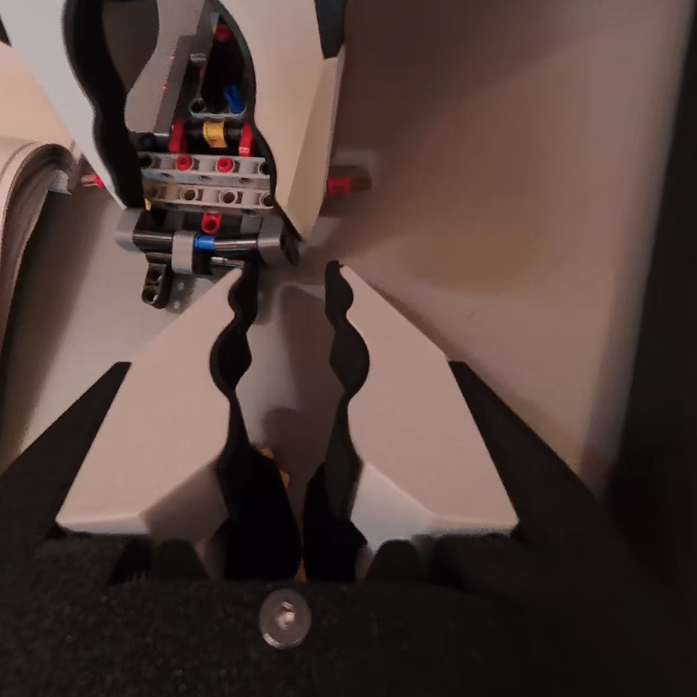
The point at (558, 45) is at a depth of 18.3 cm.
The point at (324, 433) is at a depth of 15.7 cm.
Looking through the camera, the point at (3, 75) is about 17.5 cm away.
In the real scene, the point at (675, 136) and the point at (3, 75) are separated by 28.9 cm, point to point.
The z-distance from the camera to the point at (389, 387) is 9.1 cm.
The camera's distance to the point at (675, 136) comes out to 17.1 cm.
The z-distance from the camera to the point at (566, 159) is 17.5 cm.
